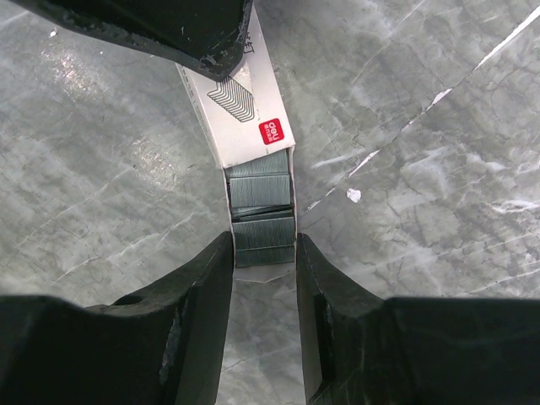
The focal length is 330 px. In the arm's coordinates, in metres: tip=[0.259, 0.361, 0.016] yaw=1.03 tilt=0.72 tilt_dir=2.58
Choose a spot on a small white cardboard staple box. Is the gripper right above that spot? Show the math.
Small white cardboard staple box: at (240, 109)
Spot straight below the gripper: (264, 241)
Offset right in the image: about -0.009 m
Offset up in the image: about 0.055 m
Image right, in the arm's axes = (cos(yaw), sin(yaw)) = (cos(1.03), sin(1.03)) = (0.515, 0.857)
Image up, in the arm's axes = (-sin(yaw), cos(yaw)) = (-0.857, 0.515)
Move = offset right * image right + offset up * image up = -0.009 * (0.515, 0.857) + 0.055 * (-0.857, 0.515) = (-0.052, 0.021) m
New position = tip + move = (0.259, 0.361) + (-0.052, 0.021) = (0.207, 0.382) m
Length of the move = sqrt((-0.052)^2 + 0.021^2) = 0.056 m
Lined up (within 0.02 m)? 0.056 >= 0.02, so no
